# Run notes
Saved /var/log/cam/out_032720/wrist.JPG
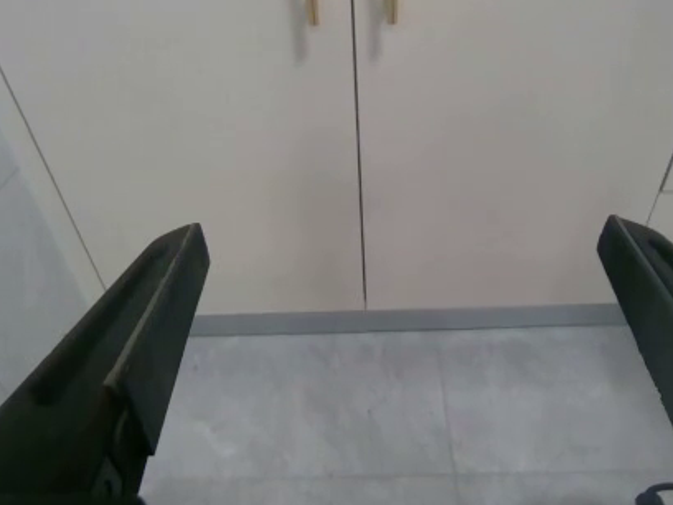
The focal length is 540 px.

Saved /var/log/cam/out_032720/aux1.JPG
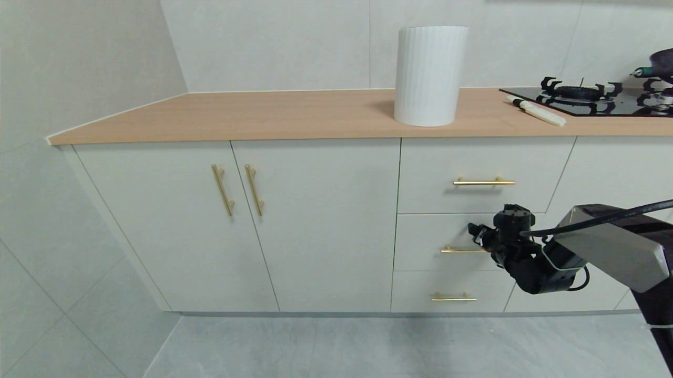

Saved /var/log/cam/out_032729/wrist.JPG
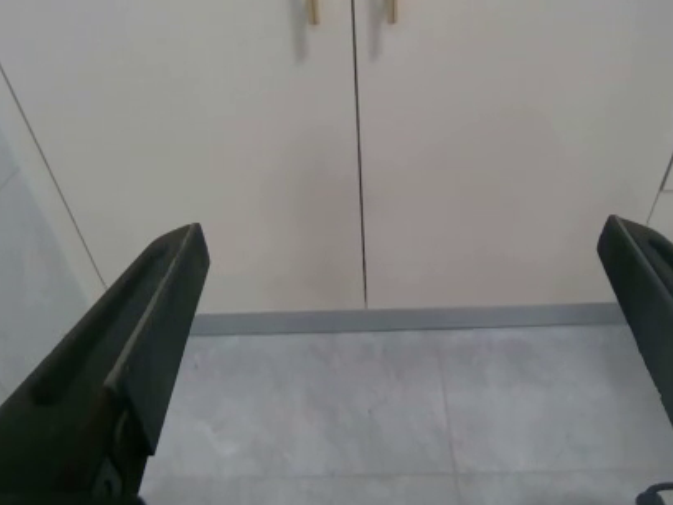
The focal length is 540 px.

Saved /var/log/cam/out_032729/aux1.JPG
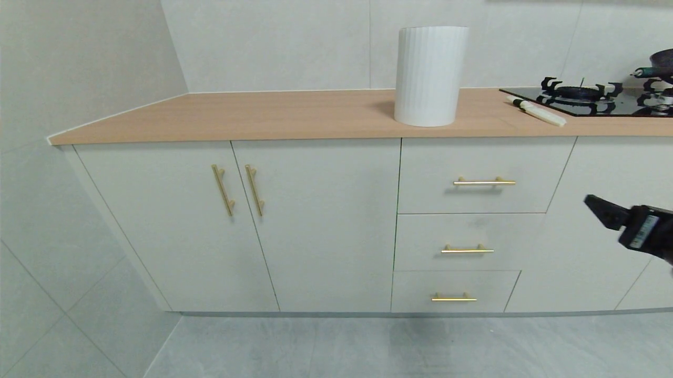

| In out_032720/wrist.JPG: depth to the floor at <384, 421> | 86.3 centimetres |
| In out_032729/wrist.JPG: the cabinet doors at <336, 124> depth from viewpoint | 68.2 centimetres |
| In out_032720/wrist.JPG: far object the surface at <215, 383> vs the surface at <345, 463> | The surface at <215, 383> |
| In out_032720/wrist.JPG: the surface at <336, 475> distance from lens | 79.8 centimetres |
